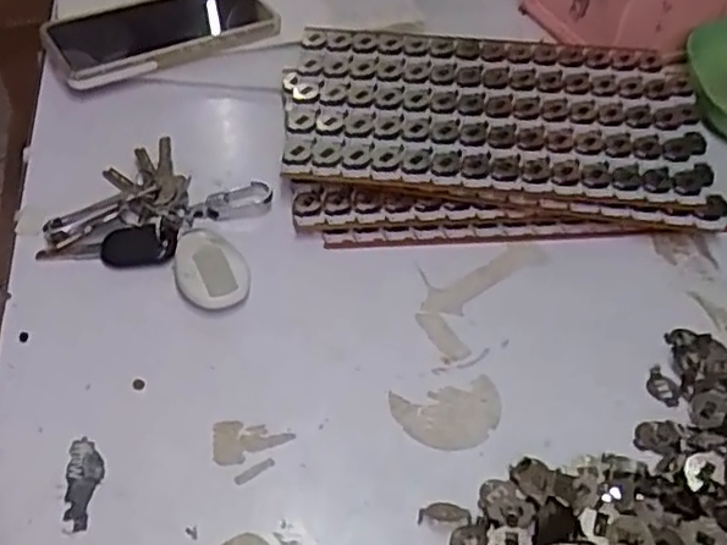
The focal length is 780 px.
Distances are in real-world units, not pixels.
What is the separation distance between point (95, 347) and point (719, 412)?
310 mm

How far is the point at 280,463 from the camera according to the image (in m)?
0.359

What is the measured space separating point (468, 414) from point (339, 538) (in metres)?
0.091

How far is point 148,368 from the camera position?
0.388 metres

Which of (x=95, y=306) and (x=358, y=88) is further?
(x=358, y=88)

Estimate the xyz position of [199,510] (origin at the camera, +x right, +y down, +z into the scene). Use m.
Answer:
(-0.072, 0.105, 0.340)

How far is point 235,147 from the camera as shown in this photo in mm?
505

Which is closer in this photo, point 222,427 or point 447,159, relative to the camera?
point 222,427

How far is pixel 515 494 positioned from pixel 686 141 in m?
0.268

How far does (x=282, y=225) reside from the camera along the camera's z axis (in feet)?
1.545

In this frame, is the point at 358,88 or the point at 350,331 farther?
the point at 358,88

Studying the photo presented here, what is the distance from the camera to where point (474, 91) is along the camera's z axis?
52.2 cm

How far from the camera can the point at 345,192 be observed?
1.545 feet

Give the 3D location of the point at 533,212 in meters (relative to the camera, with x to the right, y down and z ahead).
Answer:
(0.100, -0.036, 0.468)

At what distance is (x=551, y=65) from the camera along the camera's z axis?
1.767ft

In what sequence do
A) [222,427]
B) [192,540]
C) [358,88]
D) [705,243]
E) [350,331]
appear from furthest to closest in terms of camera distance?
[358,88] → [705,243] → [350,331] → [222,427] → [192,540]

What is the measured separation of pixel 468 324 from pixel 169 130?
24.1 cm

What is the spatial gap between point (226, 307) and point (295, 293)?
43mm

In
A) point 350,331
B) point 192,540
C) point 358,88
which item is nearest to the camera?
point 192,540

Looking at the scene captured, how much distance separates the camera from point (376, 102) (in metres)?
0.516

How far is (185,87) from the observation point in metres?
0.558

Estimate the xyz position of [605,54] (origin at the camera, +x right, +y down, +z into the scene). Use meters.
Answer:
(0.163, -0.148, 0.539)

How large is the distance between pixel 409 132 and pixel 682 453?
24.2cm
